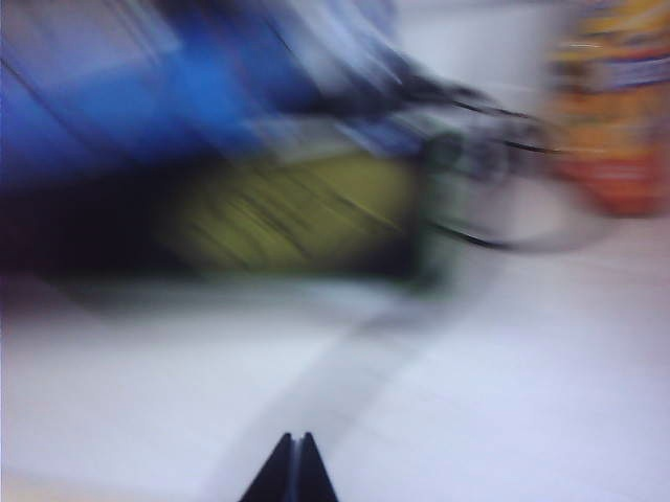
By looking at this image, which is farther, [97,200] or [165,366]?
[97,200]

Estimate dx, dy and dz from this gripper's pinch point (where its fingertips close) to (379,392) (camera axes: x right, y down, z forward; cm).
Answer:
(3.4, 5.6, 21.3)

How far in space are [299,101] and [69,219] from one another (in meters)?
0.275

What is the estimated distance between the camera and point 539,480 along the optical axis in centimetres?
24.0

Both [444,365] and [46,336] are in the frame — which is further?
[46,336]

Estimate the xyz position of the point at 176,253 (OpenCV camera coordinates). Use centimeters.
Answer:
(-13.0, 0.3, 37.6)

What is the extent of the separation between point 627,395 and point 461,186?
0.278m

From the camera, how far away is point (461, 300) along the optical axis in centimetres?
36.2

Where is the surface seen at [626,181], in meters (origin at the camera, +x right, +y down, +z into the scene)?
(0.231, -0.055, 0.388)

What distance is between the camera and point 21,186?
0.502 metres

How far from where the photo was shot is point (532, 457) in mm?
251

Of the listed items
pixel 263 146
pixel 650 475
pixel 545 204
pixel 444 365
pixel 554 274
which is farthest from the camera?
pixel 263 146

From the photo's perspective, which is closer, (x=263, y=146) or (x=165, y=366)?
(x=165, y=366)

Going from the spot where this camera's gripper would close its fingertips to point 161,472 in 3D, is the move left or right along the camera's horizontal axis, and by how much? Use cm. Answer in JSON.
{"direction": "left", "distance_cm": 10.0}

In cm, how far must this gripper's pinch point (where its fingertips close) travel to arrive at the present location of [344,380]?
23.5

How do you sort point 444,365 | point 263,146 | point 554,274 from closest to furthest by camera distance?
point 444,365 → point 554,274 → point 263,146

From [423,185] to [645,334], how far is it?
182 mm

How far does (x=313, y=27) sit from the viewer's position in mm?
649

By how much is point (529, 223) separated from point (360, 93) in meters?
0.233

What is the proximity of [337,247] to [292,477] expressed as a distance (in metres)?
0.250

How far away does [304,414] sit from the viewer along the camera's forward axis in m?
0.309

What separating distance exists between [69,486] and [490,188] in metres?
0.432

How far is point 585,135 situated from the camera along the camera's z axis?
41.1cm

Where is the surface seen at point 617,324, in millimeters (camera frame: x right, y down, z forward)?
(179, 49, 311)

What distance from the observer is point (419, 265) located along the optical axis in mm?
304

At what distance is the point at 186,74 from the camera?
1.733 ft

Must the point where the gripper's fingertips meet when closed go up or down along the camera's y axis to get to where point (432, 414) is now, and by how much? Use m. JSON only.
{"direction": "down", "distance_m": 0.062}
